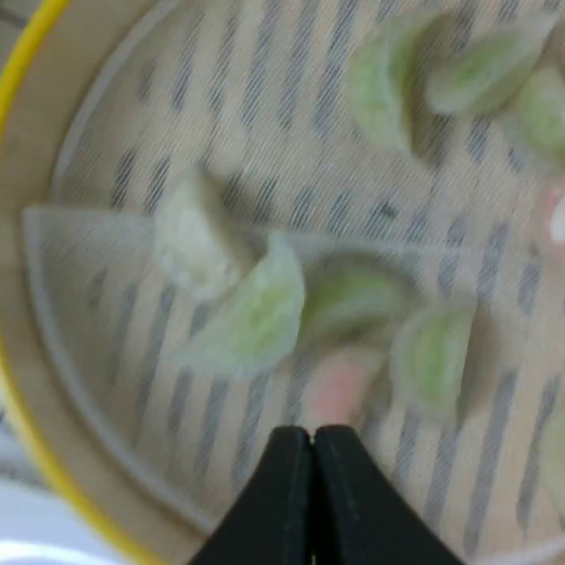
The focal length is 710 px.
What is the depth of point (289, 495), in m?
0.091
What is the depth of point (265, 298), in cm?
23.3
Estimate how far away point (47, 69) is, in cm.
23.4
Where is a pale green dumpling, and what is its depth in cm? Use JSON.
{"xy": [246, 340], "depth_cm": 23.7}
